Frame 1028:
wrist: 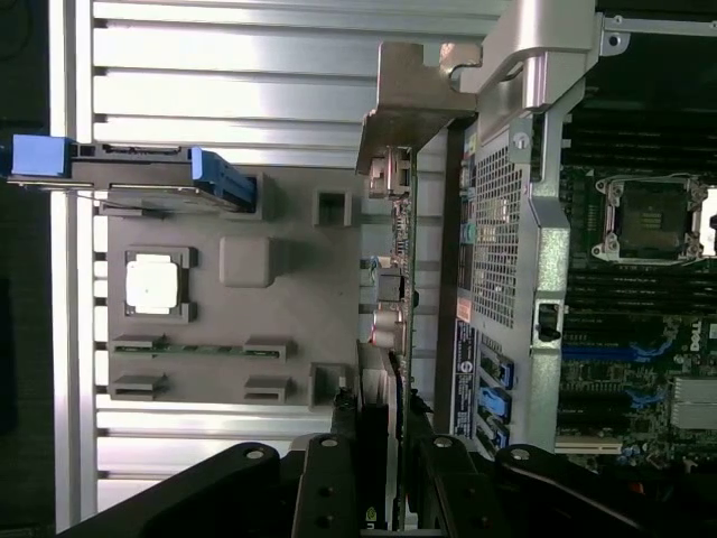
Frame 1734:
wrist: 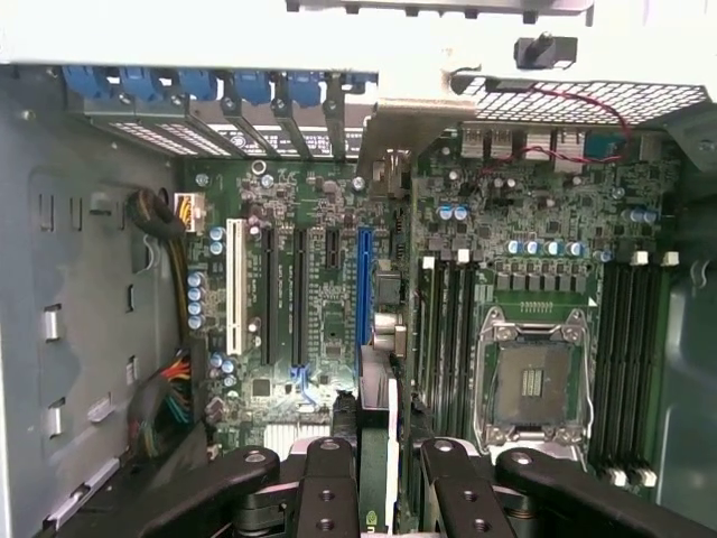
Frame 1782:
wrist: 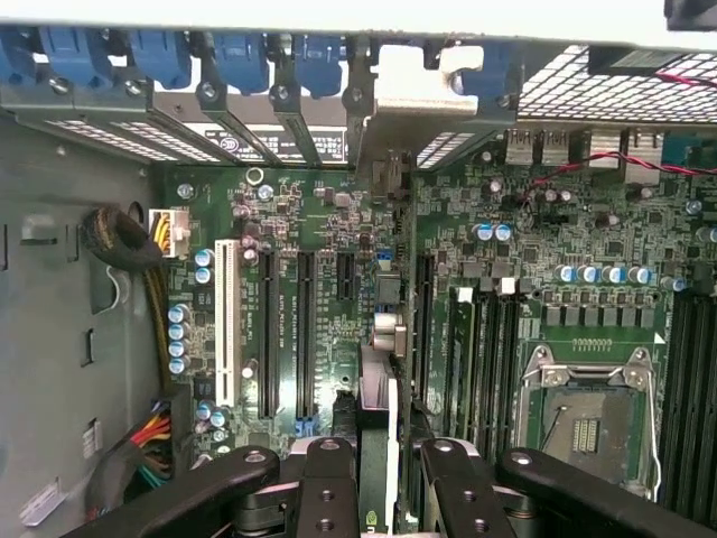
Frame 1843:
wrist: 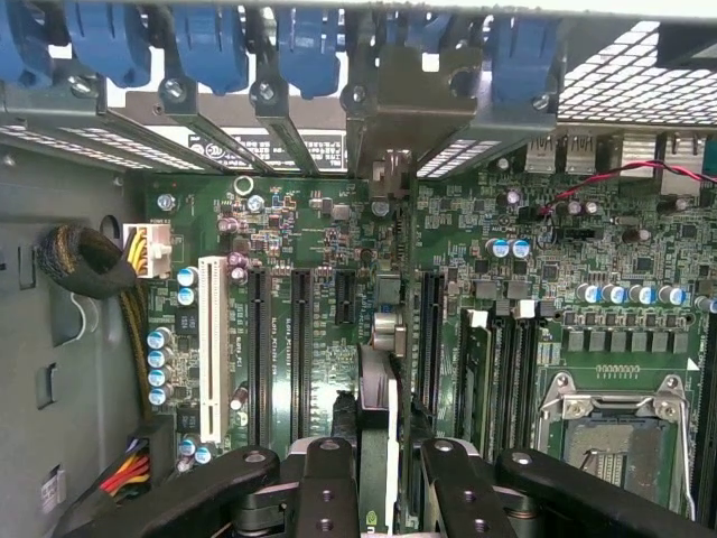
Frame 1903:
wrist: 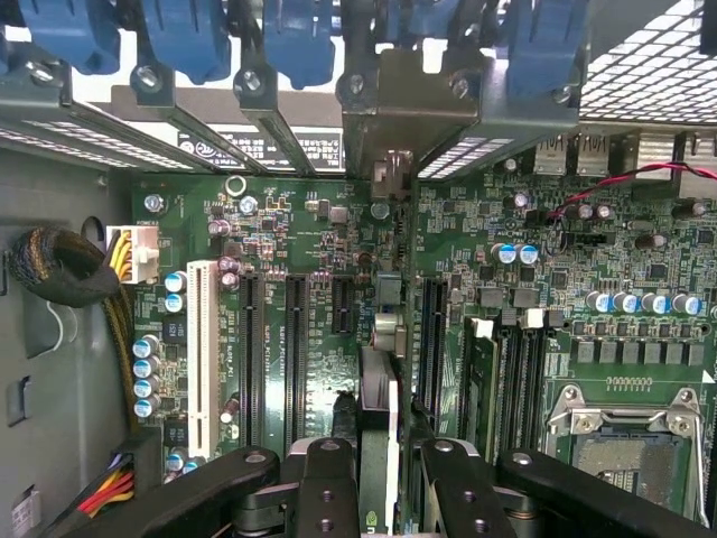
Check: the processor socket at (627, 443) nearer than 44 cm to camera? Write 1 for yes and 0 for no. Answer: 1
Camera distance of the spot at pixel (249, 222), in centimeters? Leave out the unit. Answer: 19.6
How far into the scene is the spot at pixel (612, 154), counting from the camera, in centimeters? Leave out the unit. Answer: 18.4
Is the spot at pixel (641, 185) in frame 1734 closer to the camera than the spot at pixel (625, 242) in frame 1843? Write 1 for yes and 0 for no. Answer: 0
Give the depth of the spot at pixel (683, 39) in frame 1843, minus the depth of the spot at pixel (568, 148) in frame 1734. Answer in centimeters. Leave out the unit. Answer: -18.1
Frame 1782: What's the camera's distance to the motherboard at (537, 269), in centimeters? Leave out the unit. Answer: 23.6
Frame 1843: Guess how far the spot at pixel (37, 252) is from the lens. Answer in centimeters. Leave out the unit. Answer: 14.6
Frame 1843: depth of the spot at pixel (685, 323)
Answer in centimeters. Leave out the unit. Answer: 21.4
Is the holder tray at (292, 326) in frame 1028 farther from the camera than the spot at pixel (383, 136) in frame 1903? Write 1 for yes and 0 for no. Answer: 1
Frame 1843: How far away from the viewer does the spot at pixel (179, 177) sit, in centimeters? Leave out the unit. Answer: 20.4
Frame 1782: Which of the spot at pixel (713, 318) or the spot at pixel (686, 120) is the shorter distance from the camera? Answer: spot at pixel (686, 120)
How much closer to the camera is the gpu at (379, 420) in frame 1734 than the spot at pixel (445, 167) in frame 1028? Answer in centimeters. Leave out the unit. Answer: 24.8
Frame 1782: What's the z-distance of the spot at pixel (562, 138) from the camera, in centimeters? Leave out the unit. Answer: 21.3
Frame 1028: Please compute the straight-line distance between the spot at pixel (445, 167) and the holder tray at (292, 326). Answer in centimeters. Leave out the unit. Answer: 19.0
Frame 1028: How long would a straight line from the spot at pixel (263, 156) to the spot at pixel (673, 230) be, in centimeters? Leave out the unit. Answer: 36.0
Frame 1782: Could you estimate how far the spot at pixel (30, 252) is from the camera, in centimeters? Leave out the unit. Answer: 14.4
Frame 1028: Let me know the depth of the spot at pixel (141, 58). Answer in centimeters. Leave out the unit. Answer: 37.7
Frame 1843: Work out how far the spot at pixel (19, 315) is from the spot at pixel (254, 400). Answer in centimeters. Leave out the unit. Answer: 10.5
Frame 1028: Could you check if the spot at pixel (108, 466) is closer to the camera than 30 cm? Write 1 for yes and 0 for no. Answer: 0
